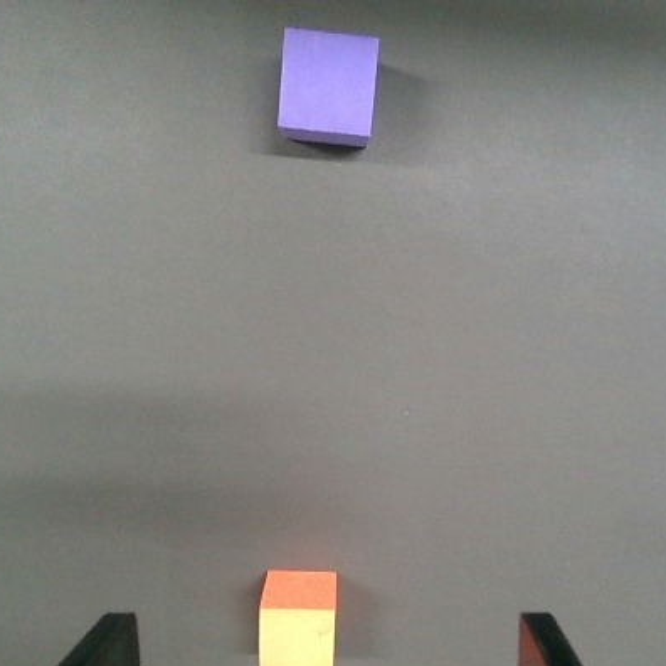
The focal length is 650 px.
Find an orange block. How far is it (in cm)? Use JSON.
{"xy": [296, 614], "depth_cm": 51.8}
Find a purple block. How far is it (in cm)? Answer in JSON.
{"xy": [330, 68], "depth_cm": 41.6}
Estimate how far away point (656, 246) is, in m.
0.507
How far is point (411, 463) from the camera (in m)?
0.547
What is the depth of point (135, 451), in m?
0.539
